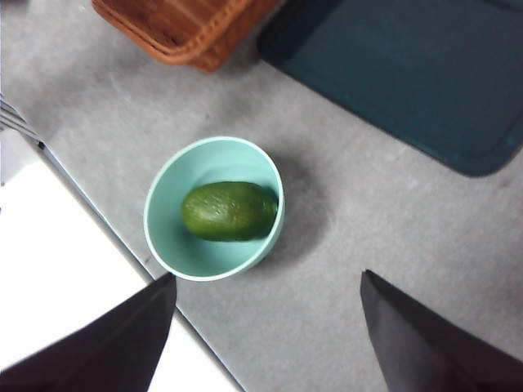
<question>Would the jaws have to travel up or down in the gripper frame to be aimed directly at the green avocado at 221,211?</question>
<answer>Down.</answer>
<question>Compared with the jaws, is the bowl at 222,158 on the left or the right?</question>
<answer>Left.</answer>
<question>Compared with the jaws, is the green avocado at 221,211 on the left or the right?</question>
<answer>Left.</answer>
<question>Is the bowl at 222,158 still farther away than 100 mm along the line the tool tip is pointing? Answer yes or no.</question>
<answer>Yes.</answer>
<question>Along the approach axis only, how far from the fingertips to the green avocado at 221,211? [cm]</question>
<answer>16.2 cm.</answer>
